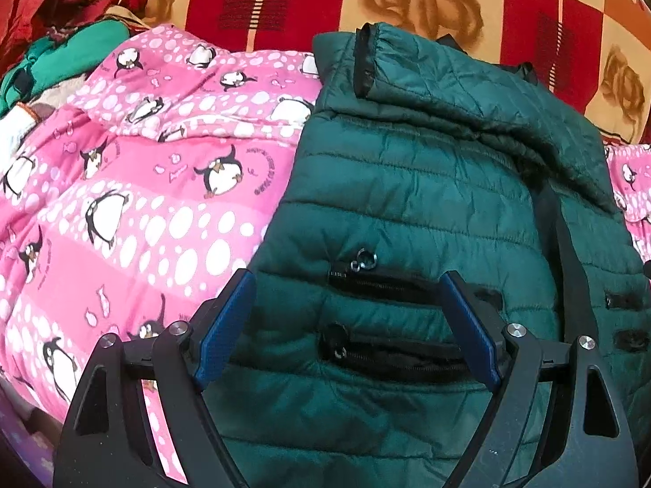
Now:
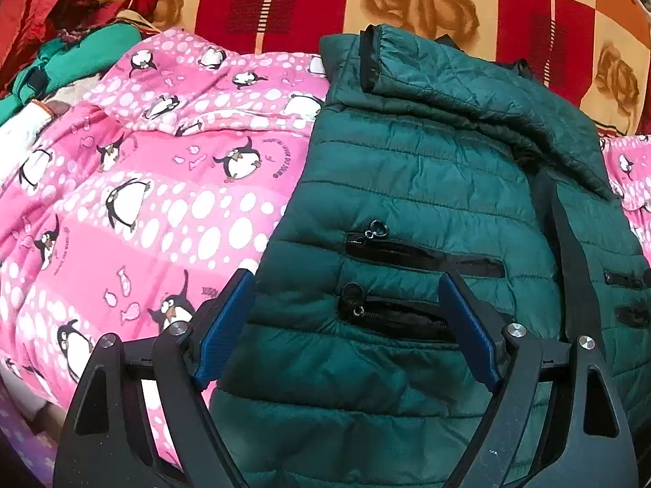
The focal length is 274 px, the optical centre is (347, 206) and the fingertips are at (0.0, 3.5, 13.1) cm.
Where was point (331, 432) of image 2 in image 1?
[310, 472]
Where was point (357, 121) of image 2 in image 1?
[349, 130]
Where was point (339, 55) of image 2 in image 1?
[333, 55]
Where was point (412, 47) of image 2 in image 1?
[411, 48]
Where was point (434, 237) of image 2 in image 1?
[428, 265]
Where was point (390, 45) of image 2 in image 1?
[387, 46]
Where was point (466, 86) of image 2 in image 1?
[469, 93]
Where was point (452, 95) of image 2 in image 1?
[453, 103]
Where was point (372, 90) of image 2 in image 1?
[366, 95]
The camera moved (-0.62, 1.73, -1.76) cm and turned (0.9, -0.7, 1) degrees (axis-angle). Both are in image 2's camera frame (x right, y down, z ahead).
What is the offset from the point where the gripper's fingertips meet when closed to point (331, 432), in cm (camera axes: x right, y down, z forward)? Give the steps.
Same point in image 1: (310, 472)
Lens distortion: too large to triangulate
Depth ≈ 9.5 cm
Right of the camera ≈ -0.8 cm
Down from the camera ≈ 10.5 cm
From the fingertips = (right, down, depth) - fingertips = (-0.8, 10.5, 9.5) - (0.0, 3.5, 13.1) = (-0.8, 7.0, -3.6) cm
Would the fingertips close on that exact spot? no
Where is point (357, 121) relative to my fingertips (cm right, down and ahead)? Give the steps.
Same point in image 1: (349, 130)
Lens distortion: too large to triangulate
Depth ≈ 23.0 cm
Right of the camera ≈ 0.9 cm
Down from the camera ≈ -7.4 cm
From the fingertips = (right, down, depth) - fingertips = (0.9, -7.4, 23.0) - (0.0, 3.5, 13.1) = (0.9, -10.9, 9.9) cm
Would the fingertips close on that exact spot? no
